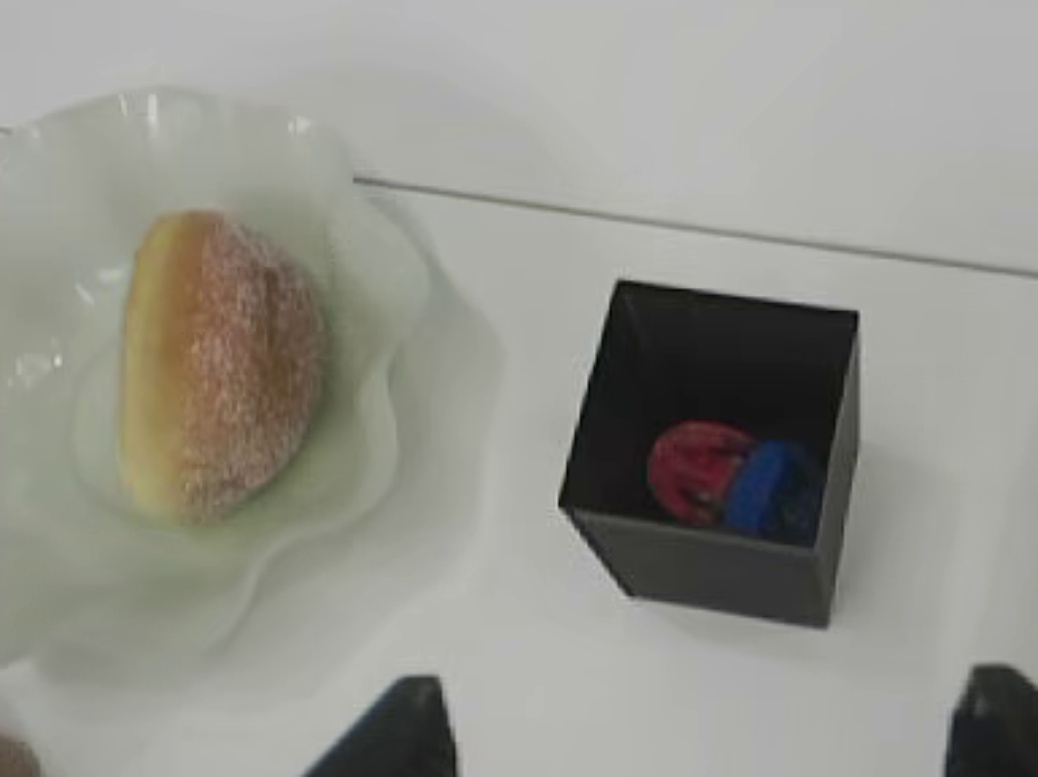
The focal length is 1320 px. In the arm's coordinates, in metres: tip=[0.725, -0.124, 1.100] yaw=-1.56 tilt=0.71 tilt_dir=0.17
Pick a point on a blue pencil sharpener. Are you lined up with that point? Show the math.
Blue pencil sharpener: pixel (740, 486)
Spot straight below the gripper: (810, 774)
Gap right in the picture ≈ -0.018 m
Gap up in the picture ≈ 0.088 m
Picture right, in the arm's axes = (cos(yaw), sin(yaw)) = (cos(-1.56), sin(-1.56)) = (0.011, -1.000)
Picture up, in the arm's axes = (-sin(yaw), cos(yaw)) = (1.000, 0.011)
Move = gap right × picture right + gap up × picture up = -0.018 × (0.011, -1.000) + 0.088 × (1.000, 0.011) = (0.088, 0.019) m
Goal = tip + move = (0.725, -0.124) + (0.088, 0.019) = (0.813, -0.105) m
Distance to move = √(0.088² + 0.019²) = 0.090 m
Lined up (within 0.02 m)? 0.090 ≥ 0.02, so no
